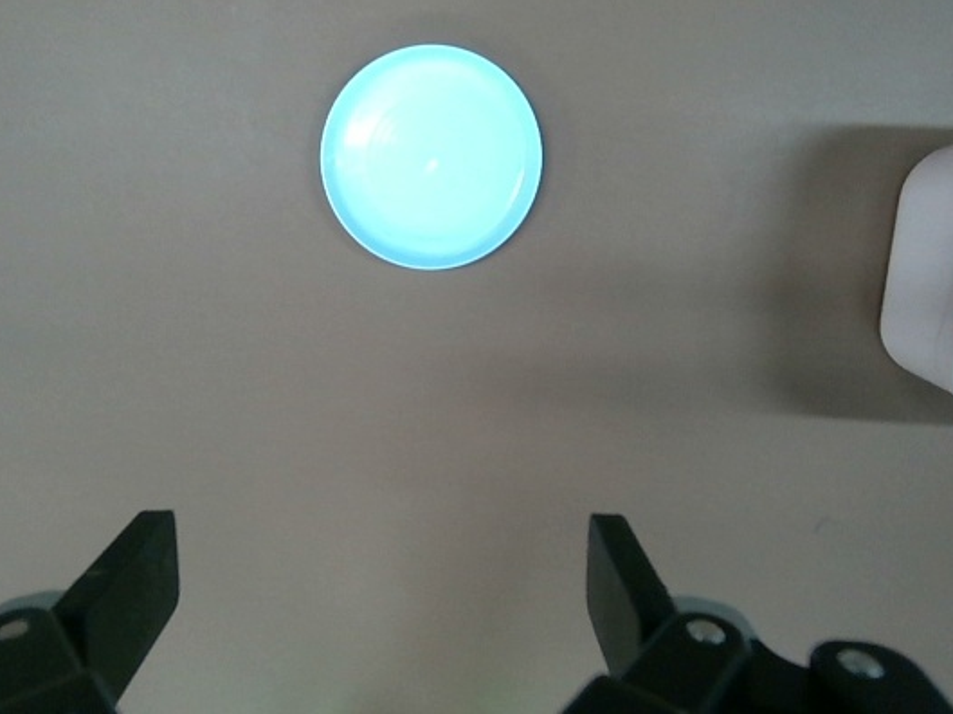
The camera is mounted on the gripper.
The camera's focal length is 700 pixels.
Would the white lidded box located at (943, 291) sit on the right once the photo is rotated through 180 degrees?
no

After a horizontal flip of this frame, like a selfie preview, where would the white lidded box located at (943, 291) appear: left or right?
left

